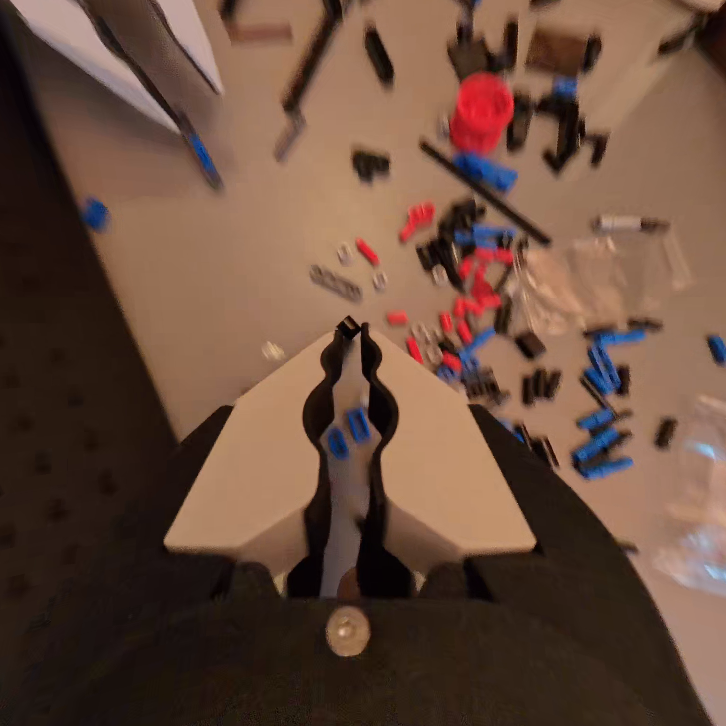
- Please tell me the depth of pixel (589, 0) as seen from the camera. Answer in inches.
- It's roughly 9.9 inches from the lens.
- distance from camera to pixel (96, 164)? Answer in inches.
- Pixel (96, 164) sits about 8.6 inches away.
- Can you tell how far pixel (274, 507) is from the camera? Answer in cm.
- The depth is 6.9 centimeters.
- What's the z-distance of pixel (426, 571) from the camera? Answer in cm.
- Estimated at 7.1 centimeters.
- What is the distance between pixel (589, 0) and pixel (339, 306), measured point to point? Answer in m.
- Looks like 0.262 meters.
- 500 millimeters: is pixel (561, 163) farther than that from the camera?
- no
